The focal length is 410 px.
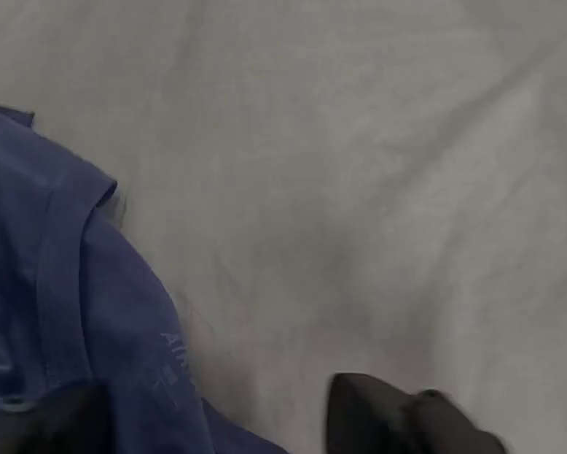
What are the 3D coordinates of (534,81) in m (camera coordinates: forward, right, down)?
(0.224, 0.162, -0.088)

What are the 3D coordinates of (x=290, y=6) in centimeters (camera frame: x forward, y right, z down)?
(25.8, 0.8, -15.0)

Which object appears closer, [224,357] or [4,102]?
[224,357]

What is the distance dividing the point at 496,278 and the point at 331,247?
7.0 cm

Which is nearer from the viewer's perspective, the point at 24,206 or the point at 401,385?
the point at 401,385

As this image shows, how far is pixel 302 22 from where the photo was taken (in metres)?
0.246

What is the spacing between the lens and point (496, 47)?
9.56 inches

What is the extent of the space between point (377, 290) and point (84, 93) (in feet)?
0.590

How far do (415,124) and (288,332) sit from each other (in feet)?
0.398

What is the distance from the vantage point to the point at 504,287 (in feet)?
0.504

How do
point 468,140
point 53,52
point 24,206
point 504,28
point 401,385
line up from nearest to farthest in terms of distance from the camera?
point 401,385 < point 24,206 < point 468,140 < point 53,52 < point 504,28

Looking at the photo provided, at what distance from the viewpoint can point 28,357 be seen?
0.136 meters

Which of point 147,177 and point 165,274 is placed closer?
point 165,274

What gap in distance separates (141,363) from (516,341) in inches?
5.42

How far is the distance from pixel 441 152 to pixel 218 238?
11.2 centimetres

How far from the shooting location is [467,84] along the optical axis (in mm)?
217

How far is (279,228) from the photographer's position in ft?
0.536

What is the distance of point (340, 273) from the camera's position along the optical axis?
154 mm

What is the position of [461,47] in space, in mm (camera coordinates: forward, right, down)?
(238, 119, -112)

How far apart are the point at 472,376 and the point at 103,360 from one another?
0.429 feet

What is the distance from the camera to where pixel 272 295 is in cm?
14.9

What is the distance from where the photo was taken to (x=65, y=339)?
0.134m

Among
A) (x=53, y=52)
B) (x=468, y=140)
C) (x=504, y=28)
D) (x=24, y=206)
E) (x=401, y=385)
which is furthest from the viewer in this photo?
(x=504, y=28)
